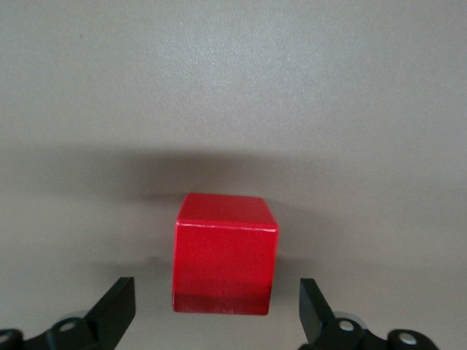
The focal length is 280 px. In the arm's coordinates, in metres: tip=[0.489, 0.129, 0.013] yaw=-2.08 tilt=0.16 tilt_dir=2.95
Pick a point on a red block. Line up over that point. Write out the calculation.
Red block: at (226, 233)
Going straight down, the gripper lands at: (218, 271)
Gap right in the picture ≈ 0.005 m
Gap up in the picture ≈ 0.048 m
Picture right, in the arm's axes = (cos(yaw), sin(yaw)) = (cos(-2.08), sin(-2.08)) = (-0.487, -0.873)
Picture up, in the arm's axes = (-sin(yaw), cos(yaw)) = (0.873, -0.487)
Move = gap right * picture right + gap up * picture up = 0.005 * (-0.487, -0.873) + 0.048 * (0.873, -0.487) = (0.039, -0.028) m
Goal = tip + move = (0.489, 0.129) + (0.039, -0.028) = (0.528, 0.101) m
Distance to move = sqrt(0.039^2 + (-0.028)^2) = 0.048 m
Lined up before the move (within 0.02 m)? 0.048 >= 0.02, so no
